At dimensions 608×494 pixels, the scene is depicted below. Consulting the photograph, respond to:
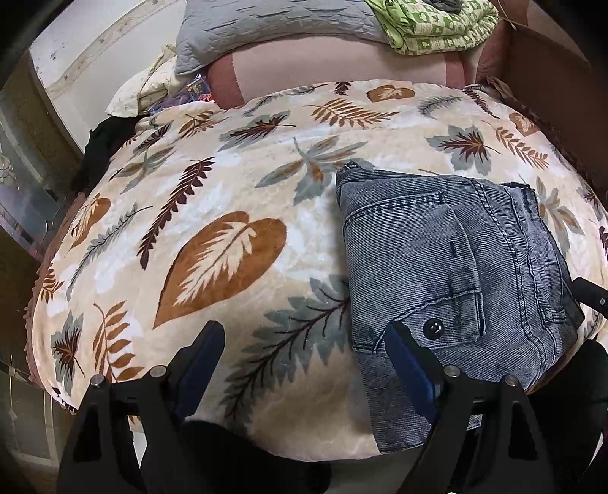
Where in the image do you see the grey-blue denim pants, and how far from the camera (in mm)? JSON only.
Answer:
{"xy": [448, 266], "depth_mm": 135}

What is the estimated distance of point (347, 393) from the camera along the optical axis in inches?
6.00

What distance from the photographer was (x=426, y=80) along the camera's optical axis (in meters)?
0.455

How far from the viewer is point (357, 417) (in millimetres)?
143

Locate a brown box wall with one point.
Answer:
(550,76)

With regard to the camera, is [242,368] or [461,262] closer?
[461,262]

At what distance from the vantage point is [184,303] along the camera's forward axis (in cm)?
20.6

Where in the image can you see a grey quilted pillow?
(265, 34)

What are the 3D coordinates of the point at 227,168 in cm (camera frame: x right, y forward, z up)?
(-11.8, 32.7, 14.4)

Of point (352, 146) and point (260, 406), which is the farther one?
point (352, 146)

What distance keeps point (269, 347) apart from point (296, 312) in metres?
0.036

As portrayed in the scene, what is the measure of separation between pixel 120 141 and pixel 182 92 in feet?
0.869

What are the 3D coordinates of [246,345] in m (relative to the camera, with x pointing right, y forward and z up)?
(-0.047, 0.179, -0.069)

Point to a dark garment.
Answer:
(106, 133)

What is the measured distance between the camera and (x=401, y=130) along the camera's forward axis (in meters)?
0.318

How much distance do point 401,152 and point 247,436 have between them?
38.3 cm

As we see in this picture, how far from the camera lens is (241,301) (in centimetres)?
19.8

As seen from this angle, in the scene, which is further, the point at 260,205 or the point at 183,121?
the point at 183,121

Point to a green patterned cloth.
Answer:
(436, 27)

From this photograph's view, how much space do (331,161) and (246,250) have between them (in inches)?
6.70

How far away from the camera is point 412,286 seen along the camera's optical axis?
0.143m

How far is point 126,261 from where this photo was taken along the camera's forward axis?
0.254 meters

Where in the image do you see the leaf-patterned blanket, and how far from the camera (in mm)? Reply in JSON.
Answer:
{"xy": [227, 198], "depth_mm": 286}
